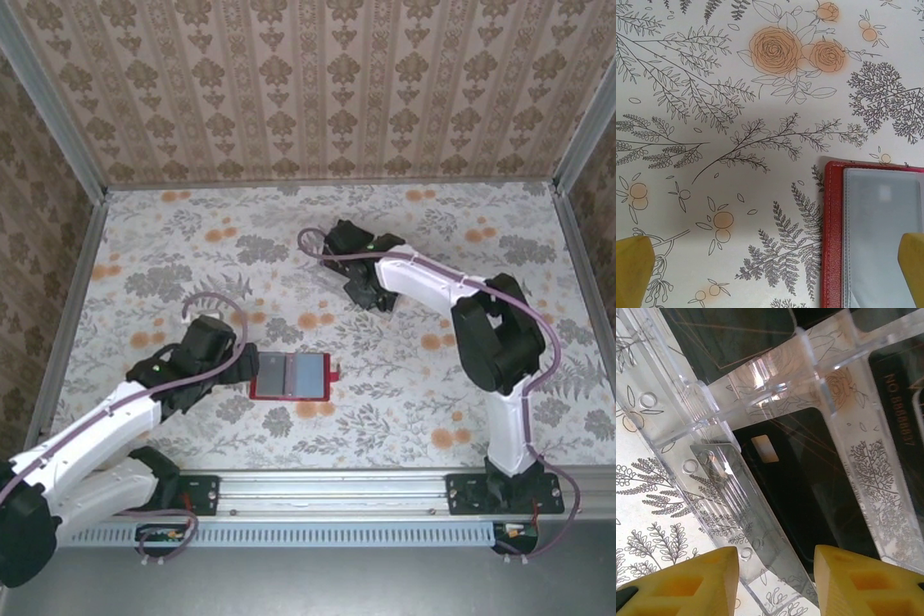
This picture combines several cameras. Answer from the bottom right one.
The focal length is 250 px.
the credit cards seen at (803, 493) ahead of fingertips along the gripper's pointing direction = 0.8 cm
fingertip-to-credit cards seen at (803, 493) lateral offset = 1.0 cm to the right
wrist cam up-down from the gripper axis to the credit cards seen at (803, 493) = 2.3 cm up
